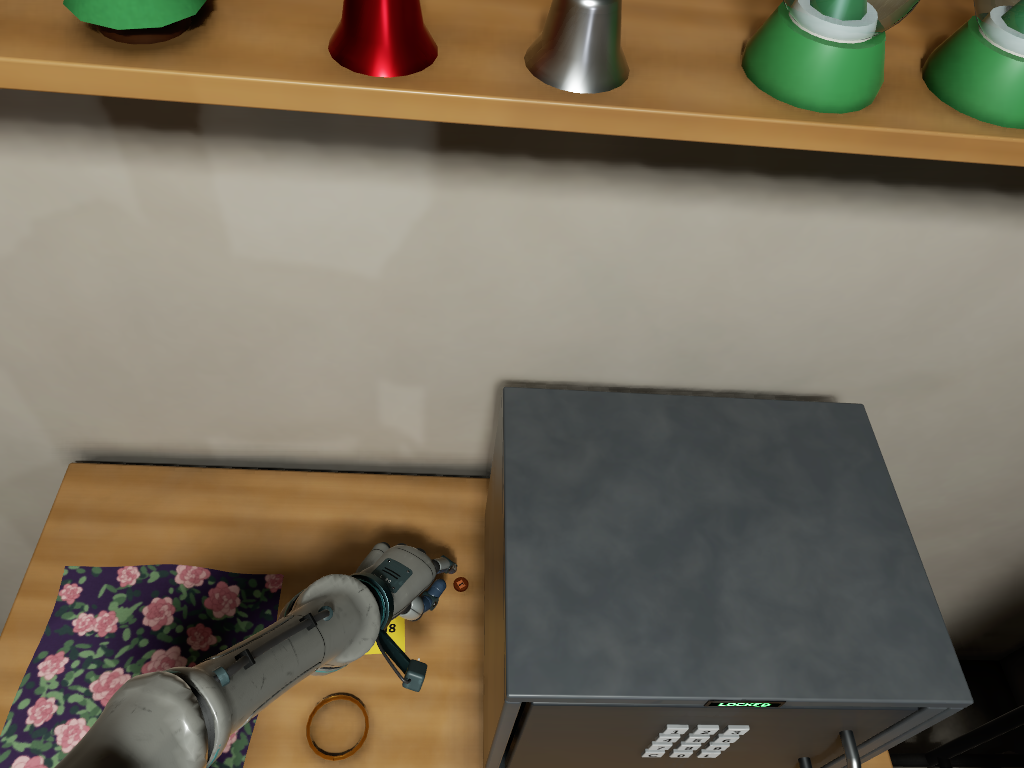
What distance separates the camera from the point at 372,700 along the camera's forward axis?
88.2 centimetres

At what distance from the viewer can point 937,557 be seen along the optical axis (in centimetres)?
133.6

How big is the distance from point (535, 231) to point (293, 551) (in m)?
0.52

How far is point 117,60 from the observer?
396mm

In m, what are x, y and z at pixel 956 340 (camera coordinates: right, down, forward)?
(0.510, -0.050, 0.895)

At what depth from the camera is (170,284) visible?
806 mm

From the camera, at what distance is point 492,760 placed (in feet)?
2.58

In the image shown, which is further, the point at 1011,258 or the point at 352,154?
the point at 1011,258

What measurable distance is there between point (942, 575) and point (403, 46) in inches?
54.62

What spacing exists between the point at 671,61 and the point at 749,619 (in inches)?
18.69

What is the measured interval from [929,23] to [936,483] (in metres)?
0.81

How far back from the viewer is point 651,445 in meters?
0.80

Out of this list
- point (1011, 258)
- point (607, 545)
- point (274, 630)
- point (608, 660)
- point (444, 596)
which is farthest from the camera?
point (444, 596)

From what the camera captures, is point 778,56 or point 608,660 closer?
point 778,56

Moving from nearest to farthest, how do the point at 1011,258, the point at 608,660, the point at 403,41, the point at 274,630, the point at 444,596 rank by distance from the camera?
the point at 403,41
the point at 274,630
the point at 608,660
the point at 1011,258
the point at 444,596

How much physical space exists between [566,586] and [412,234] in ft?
1.19

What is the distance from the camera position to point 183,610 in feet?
3.03

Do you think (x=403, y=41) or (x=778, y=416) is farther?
(x=778, y=416)

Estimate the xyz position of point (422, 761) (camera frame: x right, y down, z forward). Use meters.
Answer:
(-0.097, 0.411, 0.847)

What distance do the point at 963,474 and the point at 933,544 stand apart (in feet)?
0.74

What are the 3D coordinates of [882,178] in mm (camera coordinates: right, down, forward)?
(340, -189, 716)

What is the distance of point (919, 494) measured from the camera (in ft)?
3.83

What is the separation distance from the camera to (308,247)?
770 mm
